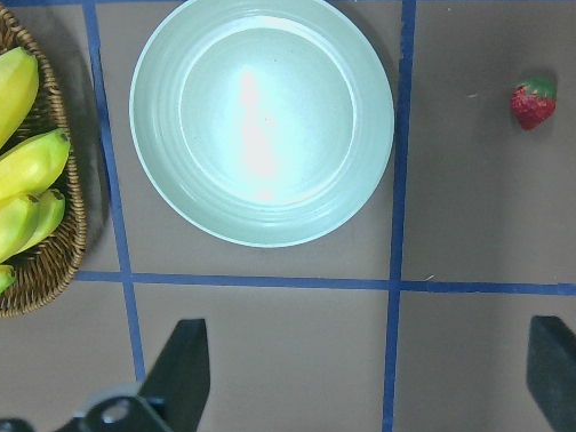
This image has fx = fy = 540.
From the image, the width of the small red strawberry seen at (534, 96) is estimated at 0.037 m.
